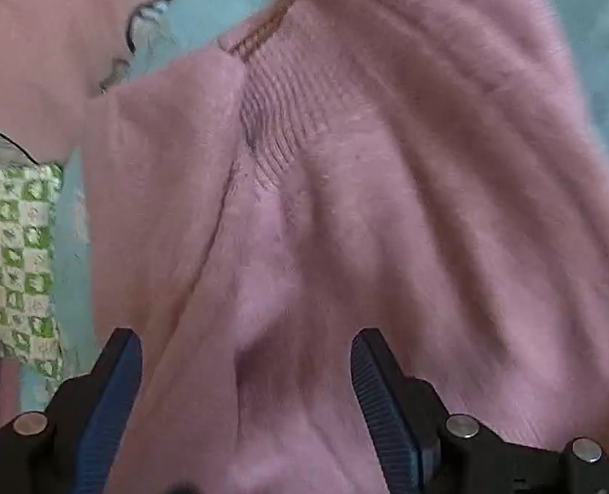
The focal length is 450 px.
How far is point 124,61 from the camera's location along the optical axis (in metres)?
0.375

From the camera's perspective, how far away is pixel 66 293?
1.702 ft

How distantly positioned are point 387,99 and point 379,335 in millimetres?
85

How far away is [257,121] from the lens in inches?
7.70

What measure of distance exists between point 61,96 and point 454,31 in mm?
414

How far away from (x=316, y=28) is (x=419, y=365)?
140 millimetres

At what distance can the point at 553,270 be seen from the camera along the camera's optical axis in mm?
105

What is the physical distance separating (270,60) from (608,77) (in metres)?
0.145

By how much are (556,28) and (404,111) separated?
0.060 metres

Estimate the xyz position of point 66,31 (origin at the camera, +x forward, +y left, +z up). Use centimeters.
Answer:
(31.7, 20.0, 18.6)

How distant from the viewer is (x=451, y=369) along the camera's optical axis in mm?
124

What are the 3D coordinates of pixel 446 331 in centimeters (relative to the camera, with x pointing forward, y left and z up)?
(12.7, -4.2, -2.5)

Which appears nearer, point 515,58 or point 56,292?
point 515,58

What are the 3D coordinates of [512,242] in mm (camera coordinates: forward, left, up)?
(115, -57, 1)

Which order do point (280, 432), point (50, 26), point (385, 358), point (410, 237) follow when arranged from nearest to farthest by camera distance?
1. point (385, 358)
2. point (410, 237)
3. point (280, 432)
4. point (50, 26)

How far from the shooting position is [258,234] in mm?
190

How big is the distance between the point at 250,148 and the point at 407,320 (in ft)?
0.347

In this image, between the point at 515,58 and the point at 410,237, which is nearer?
the point at 515,58

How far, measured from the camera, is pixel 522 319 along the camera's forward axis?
0.361 feet

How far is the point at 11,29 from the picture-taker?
0.294 metres

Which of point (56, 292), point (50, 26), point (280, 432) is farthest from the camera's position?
point (56, 292)

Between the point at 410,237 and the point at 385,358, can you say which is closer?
the point at 385,358

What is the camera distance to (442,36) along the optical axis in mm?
131
